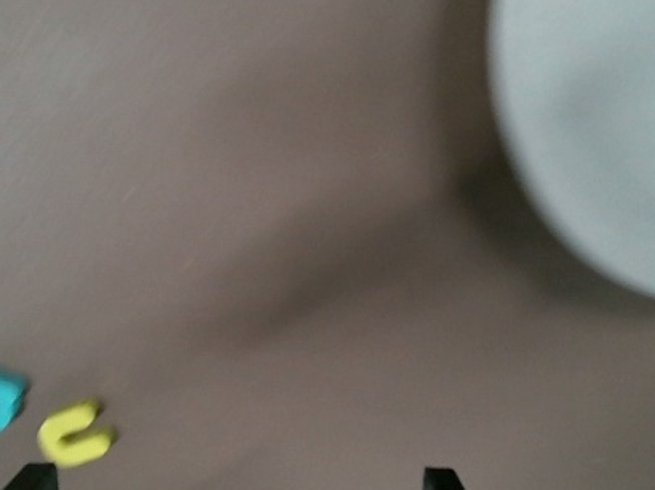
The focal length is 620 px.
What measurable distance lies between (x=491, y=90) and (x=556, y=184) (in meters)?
0.041

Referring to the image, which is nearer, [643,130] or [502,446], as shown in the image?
[643,130]

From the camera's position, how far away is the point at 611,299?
257mm

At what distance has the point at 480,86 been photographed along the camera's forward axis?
0.747 feet

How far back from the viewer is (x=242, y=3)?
0.211m

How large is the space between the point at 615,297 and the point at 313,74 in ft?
0.496

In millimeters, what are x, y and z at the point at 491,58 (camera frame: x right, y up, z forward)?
(58, 67, 225)

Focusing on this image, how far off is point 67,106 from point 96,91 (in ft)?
0.038

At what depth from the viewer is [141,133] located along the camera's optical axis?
0.219 m

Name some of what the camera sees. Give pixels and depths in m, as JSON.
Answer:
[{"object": "beige plate", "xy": [635, 142], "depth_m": 0.232}]

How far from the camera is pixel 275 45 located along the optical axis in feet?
0.709

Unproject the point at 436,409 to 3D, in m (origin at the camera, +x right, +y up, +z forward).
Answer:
(0.046, -0.069, 0.263)

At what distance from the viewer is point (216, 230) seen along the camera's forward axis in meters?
0.231

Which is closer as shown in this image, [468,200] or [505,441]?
[468,200]

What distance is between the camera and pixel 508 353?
0.259m

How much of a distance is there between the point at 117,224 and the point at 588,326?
0.193m

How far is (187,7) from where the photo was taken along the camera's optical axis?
0.687 feet

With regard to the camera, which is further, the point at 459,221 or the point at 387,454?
the point at 387,454
